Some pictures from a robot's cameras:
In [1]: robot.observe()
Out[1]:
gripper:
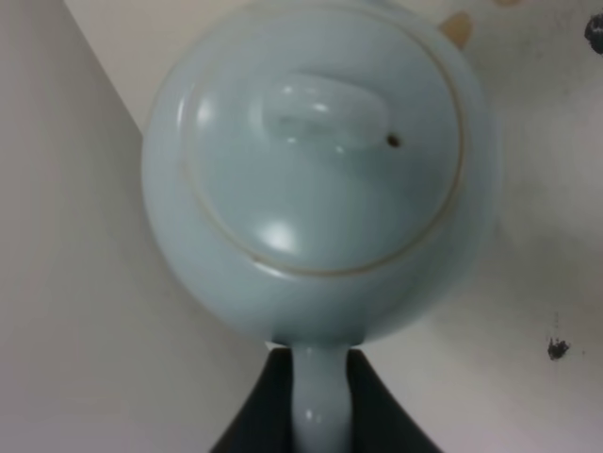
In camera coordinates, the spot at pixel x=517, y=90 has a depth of 185 millimeters.
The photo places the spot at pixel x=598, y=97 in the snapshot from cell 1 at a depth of 168 millimeters.
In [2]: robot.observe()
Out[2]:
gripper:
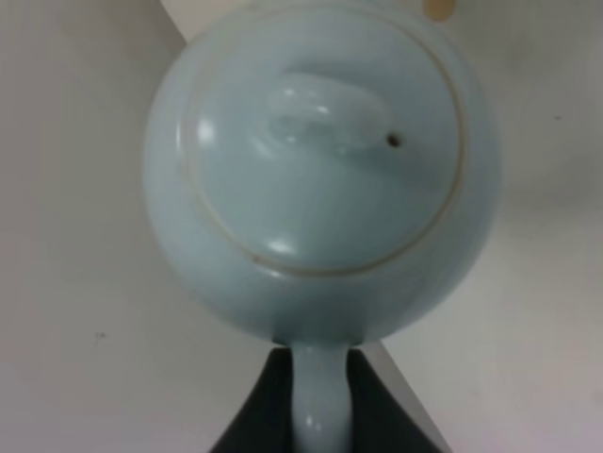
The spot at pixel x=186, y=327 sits 346 millimeters from the camera.
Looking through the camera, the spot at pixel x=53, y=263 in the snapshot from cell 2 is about 318 millimeters away.
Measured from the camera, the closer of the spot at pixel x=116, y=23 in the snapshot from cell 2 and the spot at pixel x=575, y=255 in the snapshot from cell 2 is the spot at pixel x=575, y=255 in the snapshot from cell 2.
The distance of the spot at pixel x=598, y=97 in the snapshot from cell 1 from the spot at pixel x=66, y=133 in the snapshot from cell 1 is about 352 millimeters.
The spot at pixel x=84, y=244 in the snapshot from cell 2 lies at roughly 326 millimeters from the camera.
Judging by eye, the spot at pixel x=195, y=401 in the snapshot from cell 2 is 344 millimeters from the camera.
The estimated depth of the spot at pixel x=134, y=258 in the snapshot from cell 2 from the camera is 337 millimeters.
